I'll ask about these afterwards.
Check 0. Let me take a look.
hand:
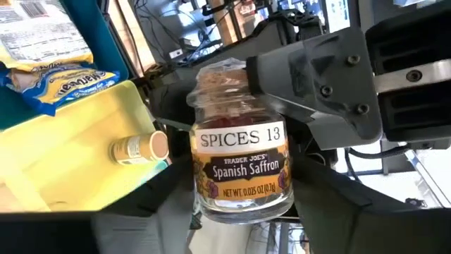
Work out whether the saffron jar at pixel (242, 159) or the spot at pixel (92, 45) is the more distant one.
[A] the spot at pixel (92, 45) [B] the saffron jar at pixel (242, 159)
A
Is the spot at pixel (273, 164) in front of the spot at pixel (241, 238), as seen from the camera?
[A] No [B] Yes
B
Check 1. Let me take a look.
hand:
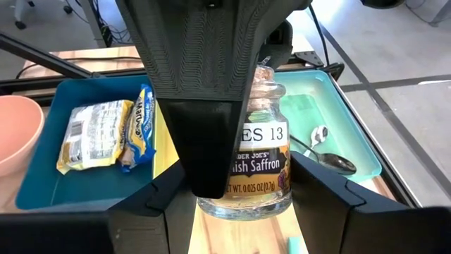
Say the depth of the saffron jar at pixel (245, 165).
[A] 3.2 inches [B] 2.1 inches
A
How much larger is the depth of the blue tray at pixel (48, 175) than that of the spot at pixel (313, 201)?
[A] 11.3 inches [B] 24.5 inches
A
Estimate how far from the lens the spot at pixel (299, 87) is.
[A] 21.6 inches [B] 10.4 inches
A
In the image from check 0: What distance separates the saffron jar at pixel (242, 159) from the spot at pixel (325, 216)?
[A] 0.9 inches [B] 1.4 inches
B
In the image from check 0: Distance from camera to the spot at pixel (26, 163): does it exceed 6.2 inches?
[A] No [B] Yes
B
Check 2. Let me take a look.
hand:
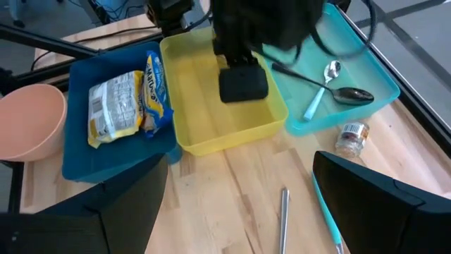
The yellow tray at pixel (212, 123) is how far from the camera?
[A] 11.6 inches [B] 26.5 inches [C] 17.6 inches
C
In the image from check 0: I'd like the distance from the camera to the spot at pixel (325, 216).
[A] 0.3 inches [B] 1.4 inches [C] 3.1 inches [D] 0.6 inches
C
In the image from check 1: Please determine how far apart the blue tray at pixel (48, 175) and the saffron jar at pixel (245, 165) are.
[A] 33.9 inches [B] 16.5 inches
B
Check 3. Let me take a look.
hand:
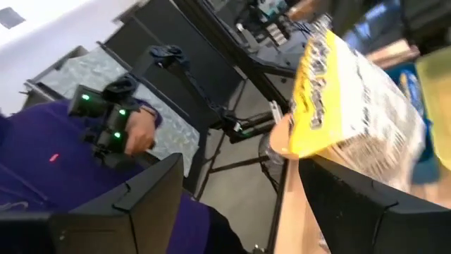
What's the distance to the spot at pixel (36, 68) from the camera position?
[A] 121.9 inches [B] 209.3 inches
A
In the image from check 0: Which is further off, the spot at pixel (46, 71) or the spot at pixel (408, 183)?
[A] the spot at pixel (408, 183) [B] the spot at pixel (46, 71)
A
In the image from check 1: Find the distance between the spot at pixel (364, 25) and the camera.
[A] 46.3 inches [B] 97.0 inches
B
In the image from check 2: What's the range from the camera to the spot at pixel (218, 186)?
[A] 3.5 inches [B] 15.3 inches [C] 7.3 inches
B
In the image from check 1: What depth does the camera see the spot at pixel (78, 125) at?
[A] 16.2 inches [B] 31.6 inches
A
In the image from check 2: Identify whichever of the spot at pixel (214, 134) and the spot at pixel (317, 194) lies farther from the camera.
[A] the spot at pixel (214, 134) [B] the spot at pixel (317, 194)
A
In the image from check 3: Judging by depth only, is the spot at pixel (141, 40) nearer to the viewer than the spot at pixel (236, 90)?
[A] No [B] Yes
B
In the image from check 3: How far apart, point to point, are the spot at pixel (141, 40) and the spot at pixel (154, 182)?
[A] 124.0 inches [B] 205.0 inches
A
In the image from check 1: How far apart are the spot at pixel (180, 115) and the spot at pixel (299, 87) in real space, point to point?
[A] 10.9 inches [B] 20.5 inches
B
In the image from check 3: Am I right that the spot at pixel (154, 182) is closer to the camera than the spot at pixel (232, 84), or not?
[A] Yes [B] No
A
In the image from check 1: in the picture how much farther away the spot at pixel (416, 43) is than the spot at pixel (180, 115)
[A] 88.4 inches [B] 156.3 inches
A
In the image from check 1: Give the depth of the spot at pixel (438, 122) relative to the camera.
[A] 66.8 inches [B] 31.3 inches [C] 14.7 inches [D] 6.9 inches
A
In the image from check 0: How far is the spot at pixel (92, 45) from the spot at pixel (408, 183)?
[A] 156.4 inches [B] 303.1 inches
A
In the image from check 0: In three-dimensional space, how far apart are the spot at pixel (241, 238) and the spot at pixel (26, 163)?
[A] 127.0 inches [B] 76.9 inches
A
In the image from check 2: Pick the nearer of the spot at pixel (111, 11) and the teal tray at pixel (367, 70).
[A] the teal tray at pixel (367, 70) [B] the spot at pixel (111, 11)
A
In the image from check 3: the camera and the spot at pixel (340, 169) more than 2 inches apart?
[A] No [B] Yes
B
